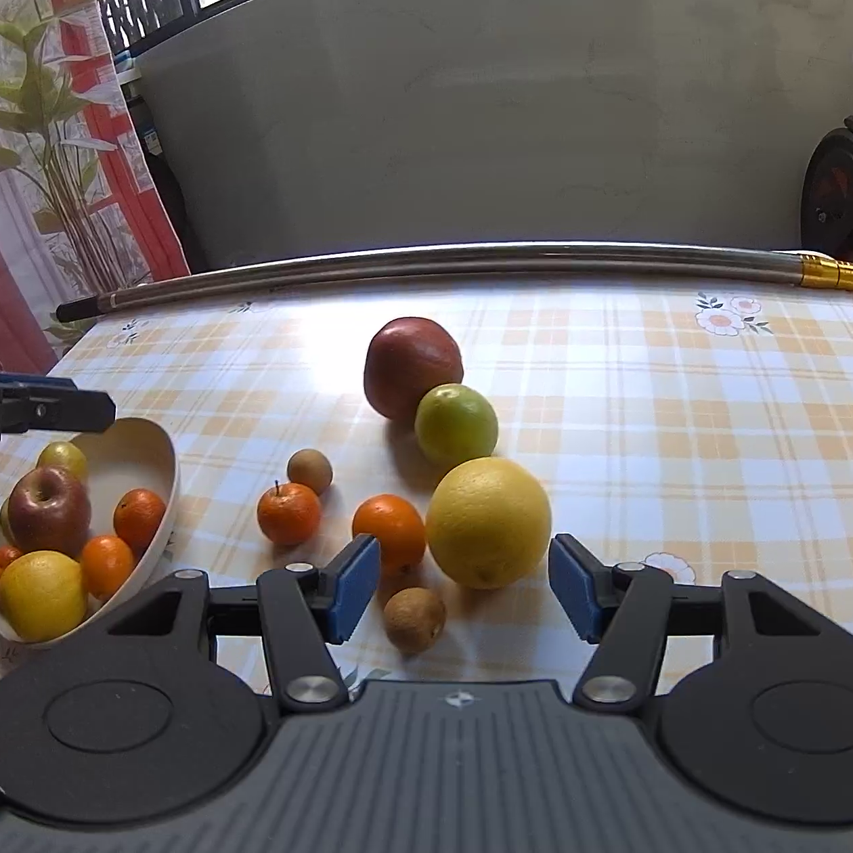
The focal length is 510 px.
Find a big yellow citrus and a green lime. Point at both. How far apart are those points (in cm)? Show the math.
Big yellow citrus: pixel (489, 522), depth: about 20.0 cm
Green lime: pixel (457, 425), depth: about 26.1 cm
Difference in the image plane: about 4.1 cm
Depth difference = 26.1 - 20.0 = 6.1 cm
Distance = sqrt(difference in the image plane^2 + depth difference^2) = sqrt(4.1^2 + 6.1^2) = 7.3 cm
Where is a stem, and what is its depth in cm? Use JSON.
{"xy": [277, 487], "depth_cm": 25.7}
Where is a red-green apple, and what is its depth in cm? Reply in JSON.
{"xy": [49, 512], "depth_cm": 23.4}
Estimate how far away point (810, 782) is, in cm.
3.3
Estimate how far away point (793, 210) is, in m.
1.13
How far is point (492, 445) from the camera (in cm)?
27.3
